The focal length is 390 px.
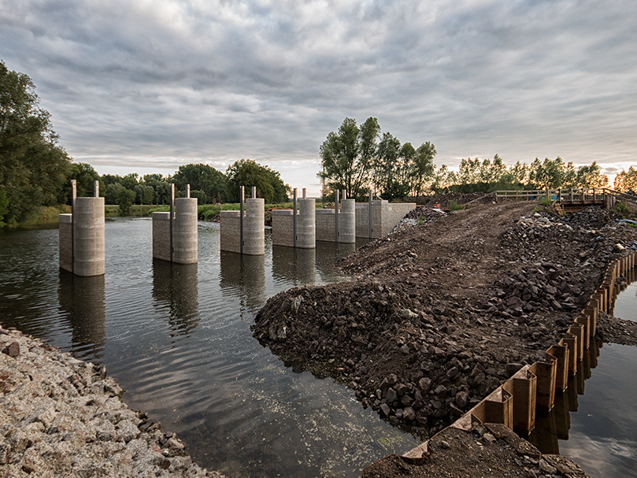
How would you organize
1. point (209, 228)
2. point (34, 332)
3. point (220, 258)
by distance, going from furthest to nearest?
point (209, 228) → point (220, 258) → point (34, 332)

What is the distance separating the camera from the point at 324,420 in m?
6.37

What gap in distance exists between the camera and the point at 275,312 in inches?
425

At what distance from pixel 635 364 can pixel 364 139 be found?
56.9 meters

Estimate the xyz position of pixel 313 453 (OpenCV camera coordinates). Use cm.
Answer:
(-7, 309, 552)

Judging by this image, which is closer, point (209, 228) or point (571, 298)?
point (571, 298)

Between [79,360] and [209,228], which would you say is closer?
[79,360]

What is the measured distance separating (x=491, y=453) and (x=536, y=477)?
1.66 feet

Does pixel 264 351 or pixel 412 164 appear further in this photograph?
pixel 412 164

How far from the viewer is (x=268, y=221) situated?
56783 millimetres

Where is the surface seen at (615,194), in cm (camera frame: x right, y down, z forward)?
(2305, -342, 3084)

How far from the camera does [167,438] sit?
5.59 m

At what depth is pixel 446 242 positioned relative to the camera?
23.3 metres

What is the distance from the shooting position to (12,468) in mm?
3452

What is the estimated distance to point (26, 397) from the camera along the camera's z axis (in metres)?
5.11

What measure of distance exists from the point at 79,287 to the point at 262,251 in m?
12.1

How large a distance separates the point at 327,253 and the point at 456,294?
54.1 feet

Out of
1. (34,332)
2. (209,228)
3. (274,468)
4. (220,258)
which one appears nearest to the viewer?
(274,468)

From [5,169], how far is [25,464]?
41817 mm

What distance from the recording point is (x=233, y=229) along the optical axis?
2705 centimetres

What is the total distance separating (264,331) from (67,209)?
76411 millimetres

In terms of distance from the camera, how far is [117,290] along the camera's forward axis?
52.2ft

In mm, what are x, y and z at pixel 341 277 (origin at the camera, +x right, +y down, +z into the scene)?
(1115, 1914, 19173)
